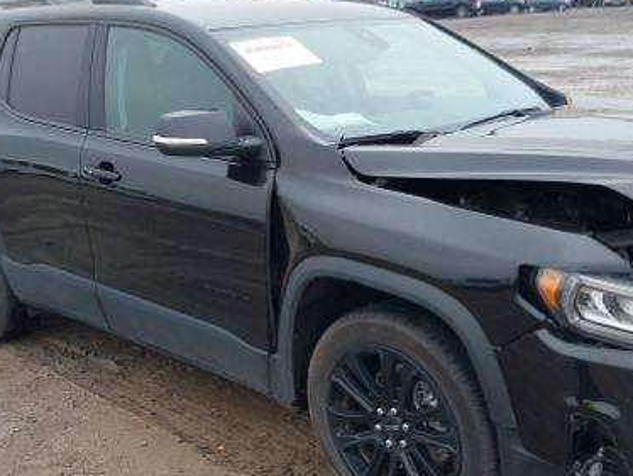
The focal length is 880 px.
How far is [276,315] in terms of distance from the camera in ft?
11.2

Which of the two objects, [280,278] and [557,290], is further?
[280,278]

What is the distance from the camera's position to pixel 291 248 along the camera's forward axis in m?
3.26

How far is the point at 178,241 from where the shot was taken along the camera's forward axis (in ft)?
12.2

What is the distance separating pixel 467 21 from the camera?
161 ft

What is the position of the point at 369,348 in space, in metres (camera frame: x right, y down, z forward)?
(0.19, 0.39, 3.07)

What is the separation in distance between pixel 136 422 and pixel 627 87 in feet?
45.8

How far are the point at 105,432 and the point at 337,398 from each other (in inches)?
55.1

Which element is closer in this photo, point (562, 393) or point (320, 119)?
point (562, 393)

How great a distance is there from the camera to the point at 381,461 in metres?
3.18

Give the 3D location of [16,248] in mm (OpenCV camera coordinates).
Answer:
(-1603, 57, 4792)

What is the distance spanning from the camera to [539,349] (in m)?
2.55

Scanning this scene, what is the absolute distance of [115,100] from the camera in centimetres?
410

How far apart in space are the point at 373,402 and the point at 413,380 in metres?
0.23

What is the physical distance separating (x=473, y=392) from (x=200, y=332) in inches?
54.6

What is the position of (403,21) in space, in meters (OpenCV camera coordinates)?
(0.46, -1.13, 4.61)

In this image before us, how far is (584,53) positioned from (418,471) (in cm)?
2349

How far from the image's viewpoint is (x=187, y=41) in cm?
374

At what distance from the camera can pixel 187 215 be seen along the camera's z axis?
3630mm

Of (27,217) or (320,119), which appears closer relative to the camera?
(320,119)

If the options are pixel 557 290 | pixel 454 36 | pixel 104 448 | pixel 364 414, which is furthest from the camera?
pixel 454 36

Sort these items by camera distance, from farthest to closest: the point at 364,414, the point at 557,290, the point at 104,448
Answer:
the point at 104,448, the point at 364,414, the point at 557,290

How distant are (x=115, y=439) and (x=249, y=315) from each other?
105 centimetres
